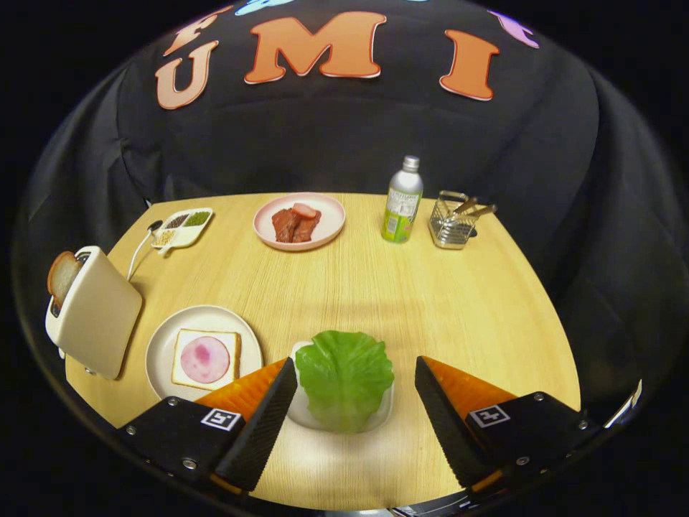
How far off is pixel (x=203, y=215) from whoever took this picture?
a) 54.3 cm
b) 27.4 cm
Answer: a
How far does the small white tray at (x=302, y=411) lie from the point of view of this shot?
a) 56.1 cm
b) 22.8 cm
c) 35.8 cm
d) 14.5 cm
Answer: b
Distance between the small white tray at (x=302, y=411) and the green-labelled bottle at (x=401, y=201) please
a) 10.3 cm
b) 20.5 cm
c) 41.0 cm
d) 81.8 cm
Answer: c
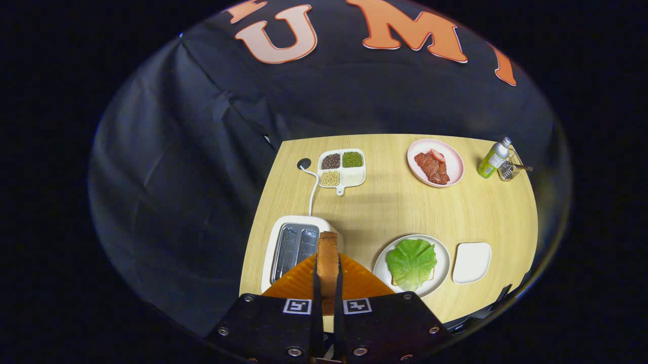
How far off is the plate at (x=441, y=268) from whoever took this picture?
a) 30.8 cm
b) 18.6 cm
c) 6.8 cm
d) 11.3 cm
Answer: a
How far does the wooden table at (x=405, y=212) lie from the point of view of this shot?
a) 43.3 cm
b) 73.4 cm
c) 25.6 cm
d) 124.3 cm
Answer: a
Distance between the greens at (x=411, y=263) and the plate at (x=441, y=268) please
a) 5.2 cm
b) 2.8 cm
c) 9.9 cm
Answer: c
